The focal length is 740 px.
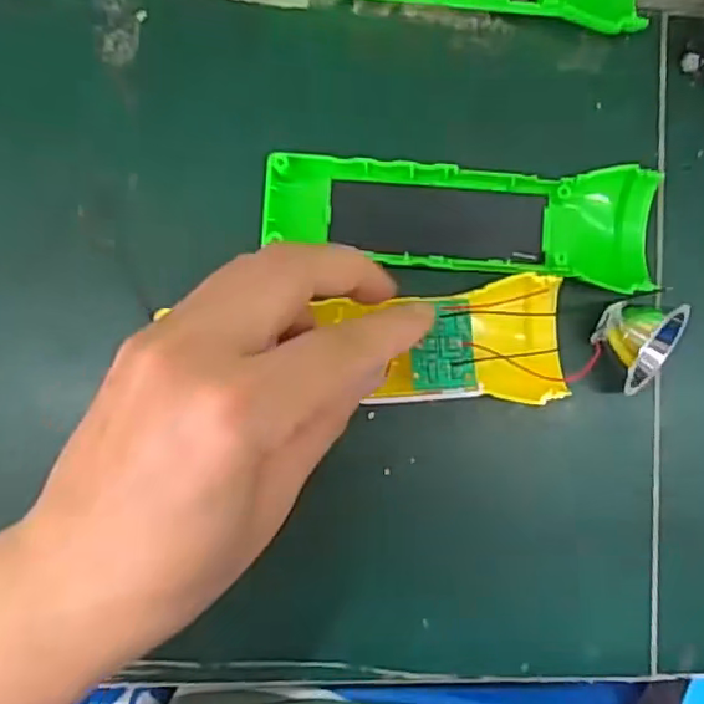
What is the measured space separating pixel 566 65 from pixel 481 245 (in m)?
0.099

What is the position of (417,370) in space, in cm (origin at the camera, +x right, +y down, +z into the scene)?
(2.8, 0.7, 29.1)

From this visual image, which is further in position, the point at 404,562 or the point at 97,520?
the point at 404,562

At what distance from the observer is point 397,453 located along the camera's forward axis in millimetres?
314

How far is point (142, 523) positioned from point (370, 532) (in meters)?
0.128

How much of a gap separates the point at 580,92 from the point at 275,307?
0.619ft

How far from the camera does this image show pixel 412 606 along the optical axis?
0.310 meters

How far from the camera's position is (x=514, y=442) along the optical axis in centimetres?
31.5

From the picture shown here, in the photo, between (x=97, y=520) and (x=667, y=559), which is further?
(x=667, y=559)

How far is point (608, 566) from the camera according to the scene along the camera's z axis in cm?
31.4

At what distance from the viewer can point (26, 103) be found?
320 millimetres

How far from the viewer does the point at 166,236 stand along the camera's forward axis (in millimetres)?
324

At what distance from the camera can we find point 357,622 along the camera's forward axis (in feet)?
1.014

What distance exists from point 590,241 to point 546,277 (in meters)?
0.037

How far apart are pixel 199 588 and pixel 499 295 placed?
0.505 ft

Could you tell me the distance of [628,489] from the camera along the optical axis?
313 millimetres

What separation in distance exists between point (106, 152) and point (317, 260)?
13.3cm

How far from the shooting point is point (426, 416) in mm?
314

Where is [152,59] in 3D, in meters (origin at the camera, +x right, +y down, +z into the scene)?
(-0.080, -0.123, 0.324)

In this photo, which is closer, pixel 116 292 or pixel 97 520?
pixel 97 520

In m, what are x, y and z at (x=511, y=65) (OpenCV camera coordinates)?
(0.072, -0.126, 0.317)
